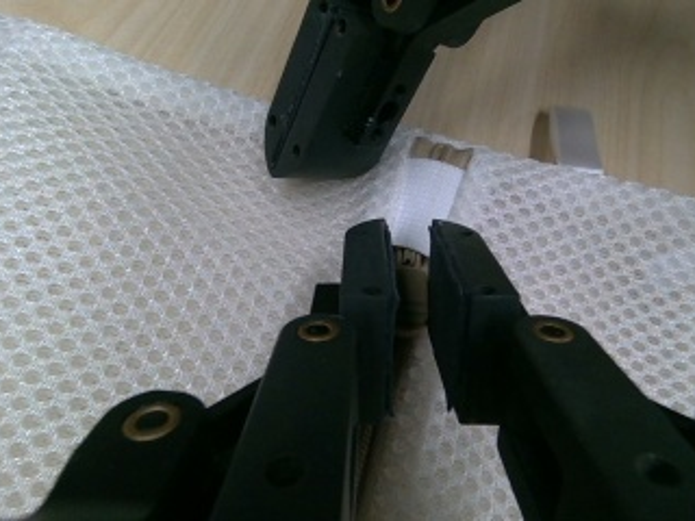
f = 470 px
**Question:** Tell me the distance from the camera to point (242, 283).
(1) 11.2 cm (2) 48.2 cm (3) 23.2 cm
**Answer:** 1

**Question:** Tell me the distance from the camera to point (200, 291).
(1) 5.3 cm (2) 11.1 cm
**Answer:** 2

**Question:** Tell me the distance from the camera to point (105, 376).
(1) 10.2 cm (2) 7.2 cm
**Answer:** 1

**Question:** Tell me the distance from the camera to point (448, 181).
(1) 11.9 cm (2) 7.4 cm
**Answer:** 1

